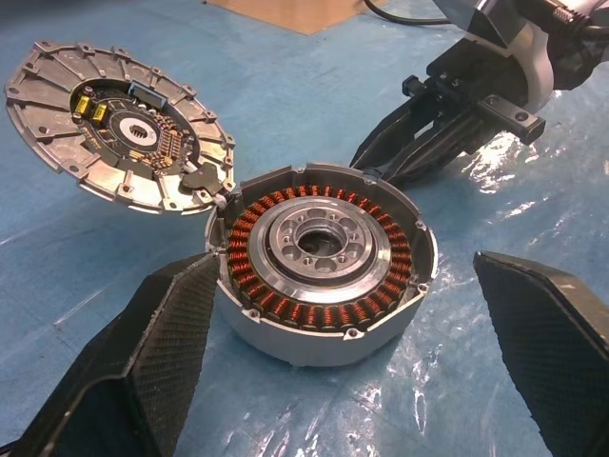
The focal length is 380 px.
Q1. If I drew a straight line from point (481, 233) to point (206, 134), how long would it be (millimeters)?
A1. Approximately 157 mm.

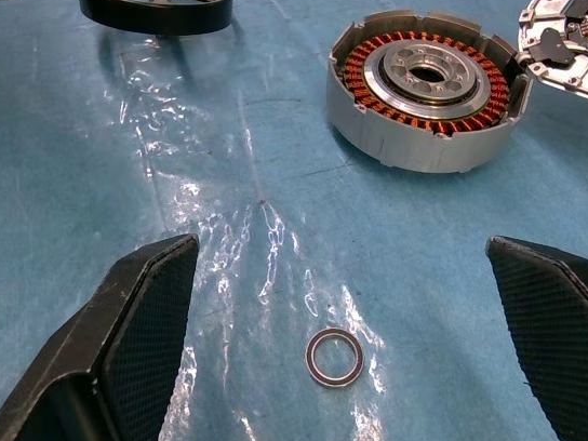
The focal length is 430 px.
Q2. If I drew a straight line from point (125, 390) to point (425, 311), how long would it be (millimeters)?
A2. Approximately 122 mm.

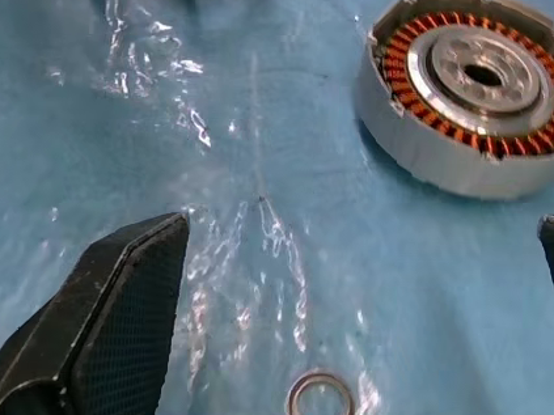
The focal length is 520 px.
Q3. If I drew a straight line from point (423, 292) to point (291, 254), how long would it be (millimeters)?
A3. Approximately 46 mm.

